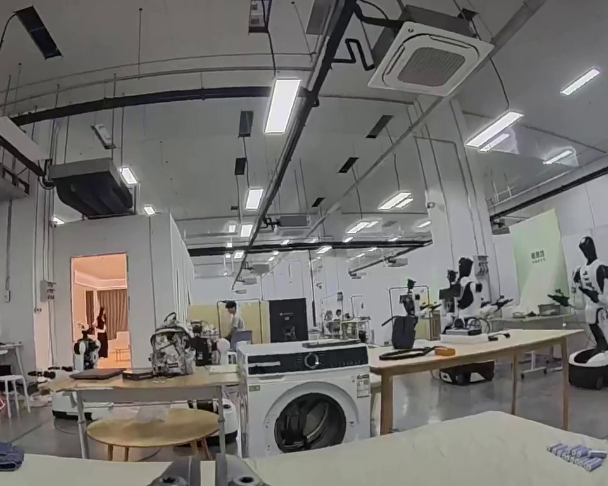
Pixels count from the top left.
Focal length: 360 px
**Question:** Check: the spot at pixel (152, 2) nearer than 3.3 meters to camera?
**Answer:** No.

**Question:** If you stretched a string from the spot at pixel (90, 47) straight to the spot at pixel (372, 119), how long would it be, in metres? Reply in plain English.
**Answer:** The spot at pixel (90, 47) and the spot at pixel (372, 119) sit about 6.05 meters from each other.

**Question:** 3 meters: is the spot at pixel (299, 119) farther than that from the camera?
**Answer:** Yes.

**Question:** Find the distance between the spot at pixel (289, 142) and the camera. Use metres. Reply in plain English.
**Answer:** From the lens, the spot at pixel (289, 142) is about 5.81 meters away.

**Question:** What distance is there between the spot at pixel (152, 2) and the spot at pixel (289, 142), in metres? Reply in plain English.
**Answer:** The spot at pixel (152, 2) and the spot at pixel (289, 142) are 2.99 meters apart.

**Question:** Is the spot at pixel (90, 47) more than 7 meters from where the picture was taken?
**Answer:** No.

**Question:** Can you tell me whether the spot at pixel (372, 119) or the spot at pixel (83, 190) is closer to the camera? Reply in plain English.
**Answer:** Between the spot at pixel (372, 119) and the spot at pixel (83, 190), the one closer to the camera is the spot at pixel (83, 190).

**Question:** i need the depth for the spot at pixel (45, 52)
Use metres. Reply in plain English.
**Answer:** From the look of it, the spot at pixel (45, 52) is 4.24 meters from the camera.

